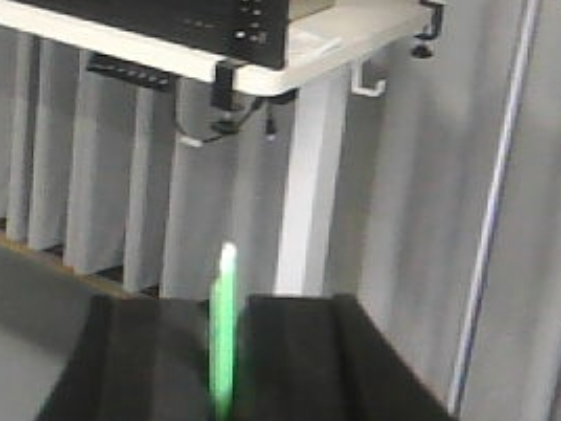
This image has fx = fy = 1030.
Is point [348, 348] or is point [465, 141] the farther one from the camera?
Point [465, 141]
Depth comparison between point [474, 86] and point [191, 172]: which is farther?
Point [191, 172]
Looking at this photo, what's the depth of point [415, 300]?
196 cm
